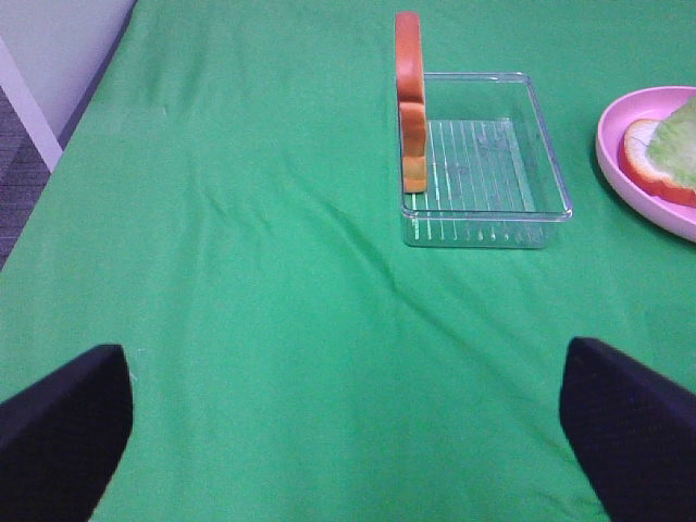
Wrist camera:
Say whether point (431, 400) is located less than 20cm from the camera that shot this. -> No
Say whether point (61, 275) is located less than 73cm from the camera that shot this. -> Yes
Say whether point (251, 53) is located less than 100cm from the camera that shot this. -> Yes
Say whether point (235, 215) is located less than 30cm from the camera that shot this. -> No
